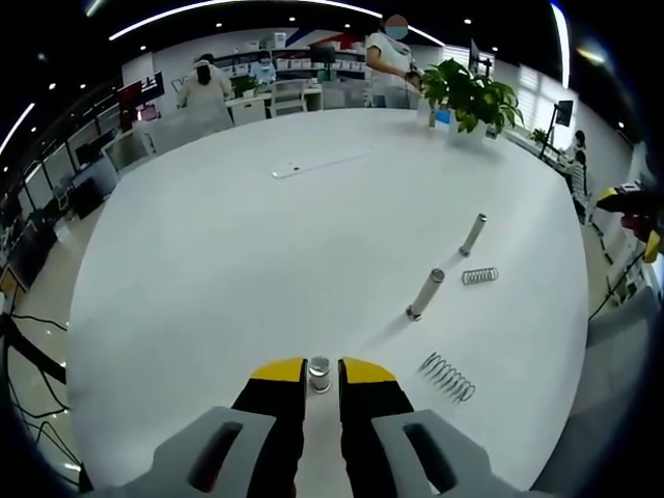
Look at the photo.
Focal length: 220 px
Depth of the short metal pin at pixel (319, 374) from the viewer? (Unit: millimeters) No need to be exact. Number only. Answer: 103
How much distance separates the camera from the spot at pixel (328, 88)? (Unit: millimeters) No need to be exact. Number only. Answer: 2036
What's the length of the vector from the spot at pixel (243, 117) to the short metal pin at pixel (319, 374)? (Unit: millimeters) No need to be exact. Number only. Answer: 2868
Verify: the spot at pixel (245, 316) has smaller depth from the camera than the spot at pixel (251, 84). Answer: yes
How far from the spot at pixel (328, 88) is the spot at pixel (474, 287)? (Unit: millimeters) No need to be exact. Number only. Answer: 2758
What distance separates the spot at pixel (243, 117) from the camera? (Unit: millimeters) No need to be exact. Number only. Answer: 2121
